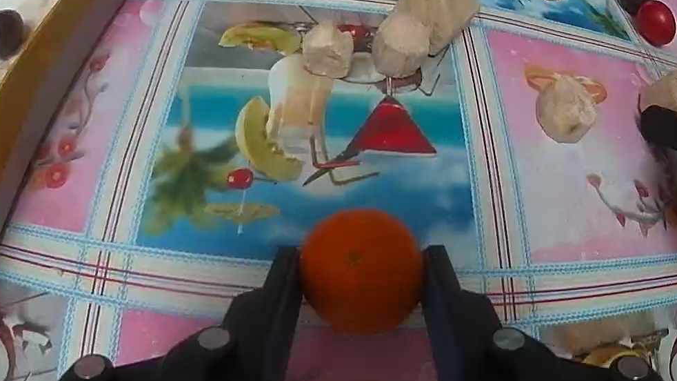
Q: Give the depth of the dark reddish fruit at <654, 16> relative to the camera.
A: Around 23.0 cm.
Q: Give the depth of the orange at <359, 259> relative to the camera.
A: Around 10.0 cm.
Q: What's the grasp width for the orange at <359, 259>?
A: Around 3.1 cm.
